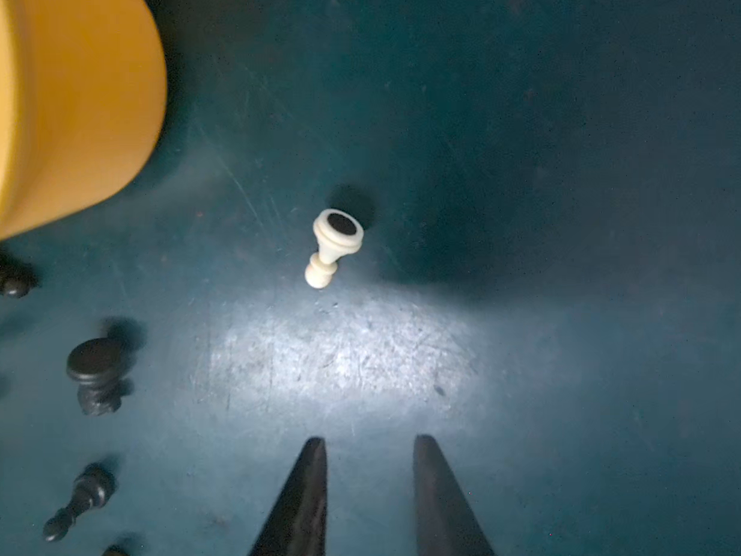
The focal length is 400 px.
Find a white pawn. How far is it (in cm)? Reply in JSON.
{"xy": [336, 229], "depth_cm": 12.8}
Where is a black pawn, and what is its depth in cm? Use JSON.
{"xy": [95, 482], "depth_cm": 16.9}
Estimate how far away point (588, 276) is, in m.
0.131
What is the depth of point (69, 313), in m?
0.161
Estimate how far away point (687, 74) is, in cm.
11.6
